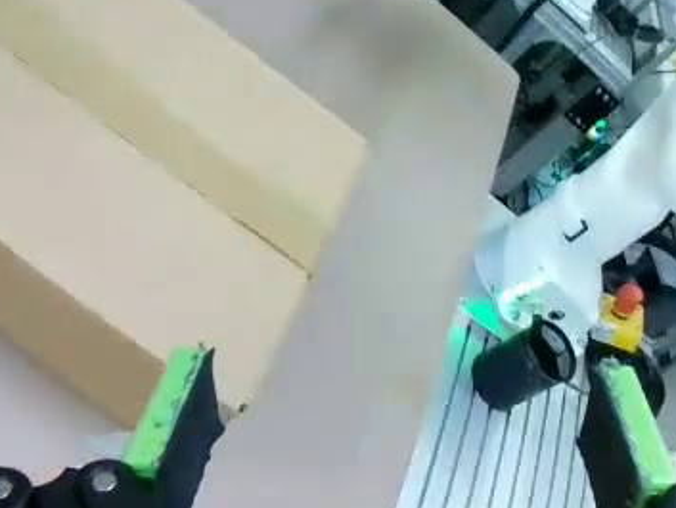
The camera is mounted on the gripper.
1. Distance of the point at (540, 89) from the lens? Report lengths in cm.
About 190.8 centimetres.
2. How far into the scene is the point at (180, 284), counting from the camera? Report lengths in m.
About 0.376 metres.
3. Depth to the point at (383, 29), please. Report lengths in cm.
About 81.9 centimetres.
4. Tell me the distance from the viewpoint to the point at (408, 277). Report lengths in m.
About 0.634 metres.
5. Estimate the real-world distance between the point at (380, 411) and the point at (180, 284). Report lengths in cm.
About 23.3 centimetres.
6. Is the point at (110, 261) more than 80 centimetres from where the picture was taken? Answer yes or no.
No.
